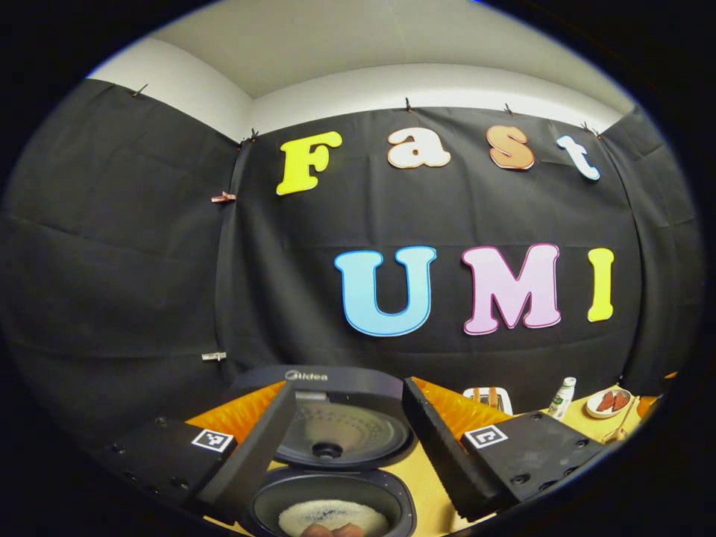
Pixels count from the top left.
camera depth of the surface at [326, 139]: 87.3 centimeters.
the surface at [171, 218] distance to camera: 65.1 centimeters.
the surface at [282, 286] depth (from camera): 80.2 centimeters.
